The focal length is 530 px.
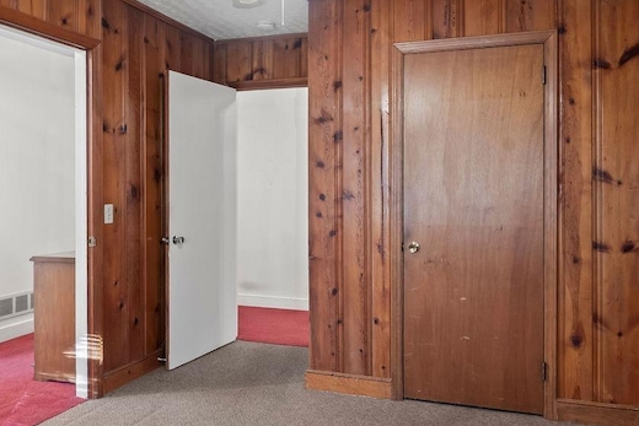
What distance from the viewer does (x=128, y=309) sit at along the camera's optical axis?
137 inches

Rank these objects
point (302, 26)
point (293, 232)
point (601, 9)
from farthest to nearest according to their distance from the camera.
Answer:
point (293, 232)
point (302, 26)
point (601, 9)

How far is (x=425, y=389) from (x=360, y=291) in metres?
0.68

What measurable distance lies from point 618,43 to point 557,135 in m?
0.56

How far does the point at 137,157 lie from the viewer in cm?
354

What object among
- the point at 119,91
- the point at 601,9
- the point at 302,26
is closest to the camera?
the point at 601,9

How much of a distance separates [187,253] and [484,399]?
216 cm

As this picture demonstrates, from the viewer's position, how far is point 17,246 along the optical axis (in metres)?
4.51

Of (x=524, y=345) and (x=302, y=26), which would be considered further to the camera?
(x=302, y=26)

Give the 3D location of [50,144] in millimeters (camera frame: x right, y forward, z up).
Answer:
(-2443, 4827, 626)

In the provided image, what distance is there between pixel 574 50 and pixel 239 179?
381 centimetres

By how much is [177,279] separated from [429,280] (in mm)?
1720

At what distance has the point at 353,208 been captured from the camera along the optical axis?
10.7ft

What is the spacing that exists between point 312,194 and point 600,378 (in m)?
1.90

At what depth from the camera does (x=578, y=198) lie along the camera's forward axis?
287 centimetres

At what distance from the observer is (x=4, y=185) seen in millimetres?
4396

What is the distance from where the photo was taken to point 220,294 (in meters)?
4.18

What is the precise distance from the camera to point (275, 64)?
168 inches

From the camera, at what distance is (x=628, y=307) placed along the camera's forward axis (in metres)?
2.81

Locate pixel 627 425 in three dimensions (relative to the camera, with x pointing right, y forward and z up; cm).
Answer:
(161, 280, -111)

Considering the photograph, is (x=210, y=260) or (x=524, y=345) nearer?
(x=524, y=345)

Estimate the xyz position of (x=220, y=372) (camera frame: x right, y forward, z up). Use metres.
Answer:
(-0.67, 3.61, -1.08)
